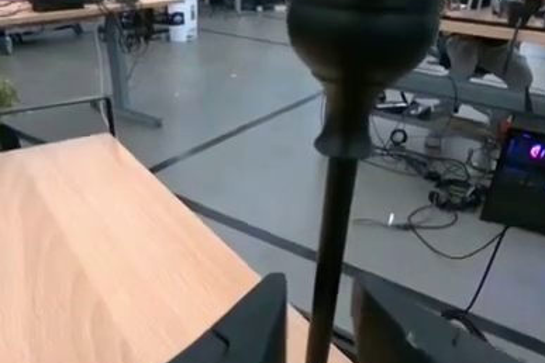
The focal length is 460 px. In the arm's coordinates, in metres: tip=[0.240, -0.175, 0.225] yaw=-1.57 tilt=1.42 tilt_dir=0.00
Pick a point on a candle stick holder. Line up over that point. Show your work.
Candle stick holder: at (348, 41)
Spot straight below the gripper: (314, 289)
Gap right in the picture ≈ 0.002 m
Gap up in the picture ≈ -0.008 m, ignoring height (the point only appears above the landing spot because of the viewpoint)
Picture right, in the arm's axes = (cos(yaw), sin(yaw)) = (cos(-1.57), sin(-1.57)) = (0.001, -1.000)
Picture up, in the arm's axes = (-sin(yaw), cos(yaw)) = (1.000, 0.001)
Move = gap right × picture right + gap up × picture up = 0.002 × (0.001, -1.000) + (-0.008) × (1.000, 0.001) = (-0.008, -0.002) m
New position = tip + move = (0.240, -0.175) + (-0.008, -0.002) = (0.232, -0.177) m
Distance to move = √((-0.008)² + (-0.002)²) = 0.008 m
Lined up already (within 0.02 m)? 0.008 < 0.02, so yes
